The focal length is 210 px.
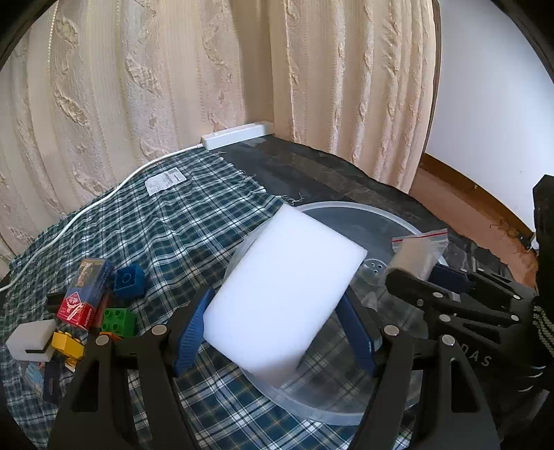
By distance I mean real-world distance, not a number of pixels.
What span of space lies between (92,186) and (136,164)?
12.0 centimetres

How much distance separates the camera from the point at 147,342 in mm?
64

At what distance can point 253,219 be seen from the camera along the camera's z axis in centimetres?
27.8

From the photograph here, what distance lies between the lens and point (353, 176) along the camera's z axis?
348 millimetres

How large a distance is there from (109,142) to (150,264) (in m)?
0.31

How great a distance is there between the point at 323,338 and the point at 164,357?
14.2cm

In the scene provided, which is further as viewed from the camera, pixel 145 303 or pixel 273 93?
pixel 273 93

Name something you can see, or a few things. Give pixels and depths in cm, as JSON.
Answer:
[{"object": "cloth", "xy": [180, 221], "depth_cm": 28.3}, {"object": "bowl", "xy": [367, 211], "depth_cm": 23.6}]

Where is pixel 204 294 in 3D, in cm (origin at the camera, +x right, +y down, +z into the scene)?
(-3.5, 3.2, 10.1)

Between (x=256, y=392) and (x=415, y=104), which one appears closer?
(x=256, y=392)

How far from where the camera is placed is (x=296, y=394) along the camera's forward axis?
131 mm

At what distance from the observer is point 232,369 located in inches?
5.79

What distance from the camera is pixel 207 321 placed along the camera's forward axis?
0.09 meters

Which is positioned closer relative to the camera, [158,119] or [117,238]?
[117,238]

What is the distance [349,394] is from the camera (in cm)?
12.6

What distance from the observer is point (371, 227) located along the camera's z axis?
239mm

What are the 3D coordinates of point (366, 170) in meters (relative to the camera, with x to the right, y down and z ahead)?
(0.443, -0.285, 0.903)

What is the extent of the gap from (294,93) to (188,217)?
445mm
